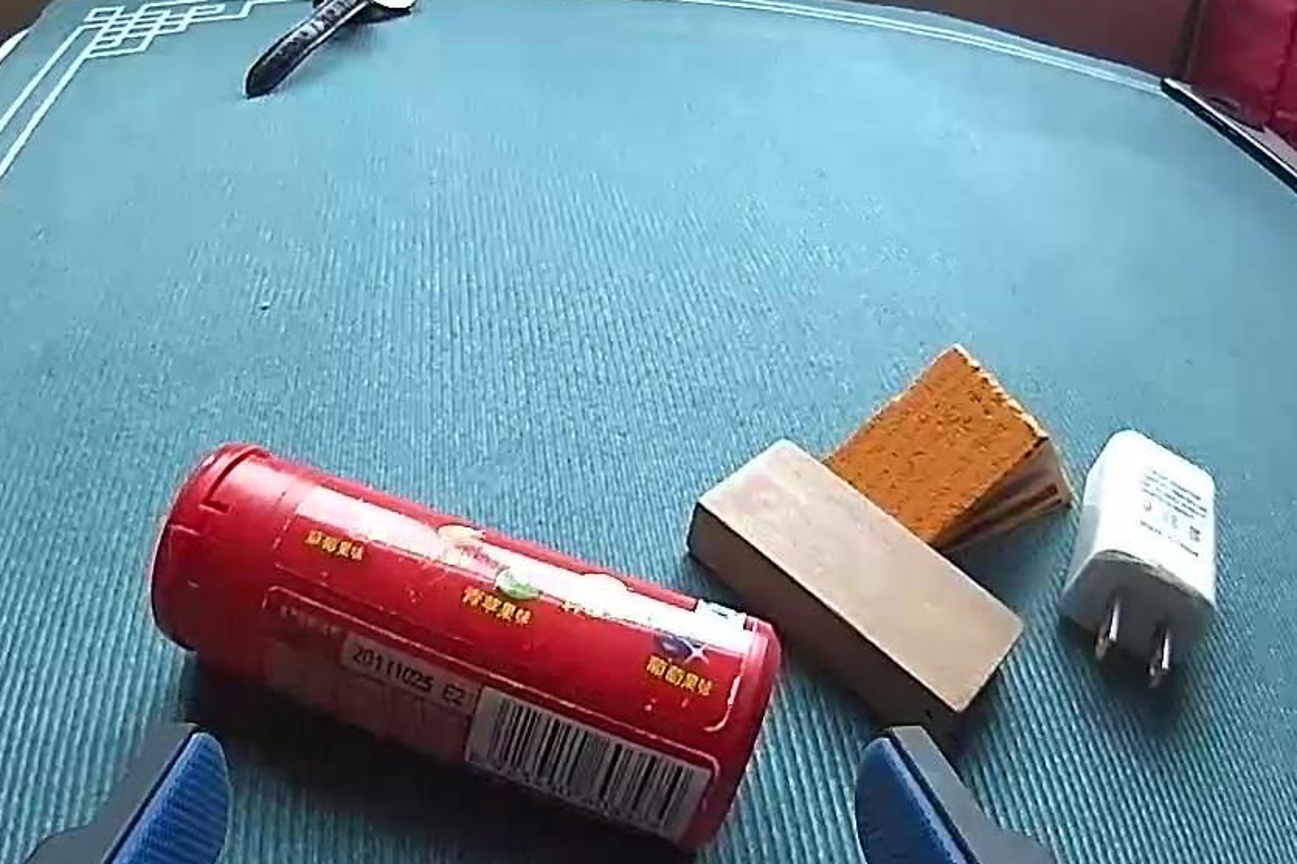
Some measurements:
If a robot misplaced the white plug adapter onto the wooden block at (x=858, y=596)'s location, which direction in the image fixes it, right or left?
[1] left [2] right
Answer: 2
Is the white plug adapter neither left of the centre nor in the exact middle of the photo?
[1] yes [2] no
Answer: 1
